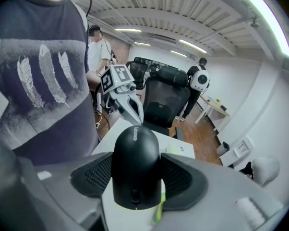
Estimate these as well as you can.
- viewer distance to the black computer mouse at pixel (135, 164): 3.7 in
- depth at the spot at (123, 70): 8.6 in
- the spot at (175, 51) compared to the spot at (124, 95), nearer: the spot at (124, 95)
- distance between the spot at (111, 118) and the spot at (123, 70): 62.2 in
